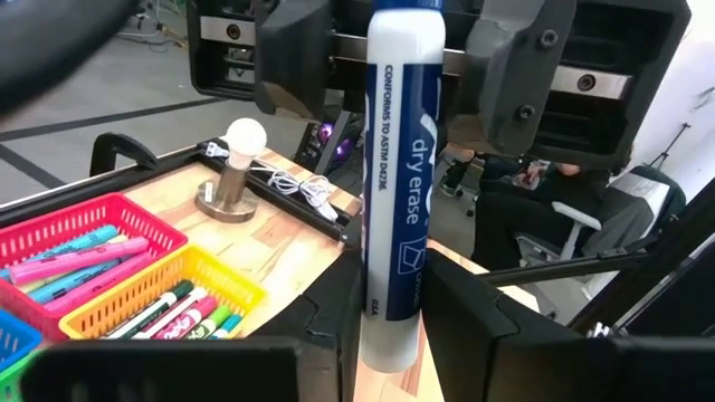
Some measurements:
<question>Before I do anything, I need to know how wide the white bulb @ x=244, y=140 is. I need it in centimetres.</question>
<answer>Roughly 7.4 cm</answer>
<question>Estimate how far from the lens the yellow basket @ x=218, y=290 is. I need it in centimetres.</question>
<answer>Roughly 41.6 cm</answer>
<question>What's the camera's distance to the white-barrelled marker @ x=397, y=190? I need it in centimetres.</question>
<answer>Roughly 8.6 cm</answer>
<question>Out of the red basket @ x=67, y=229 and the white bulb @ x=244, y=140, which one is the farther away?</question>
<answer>The white bulb</answer>
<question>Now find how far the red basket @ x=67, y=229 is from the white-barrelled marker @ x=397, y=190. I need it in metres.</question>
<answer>Roughly 0.448 m</answer>
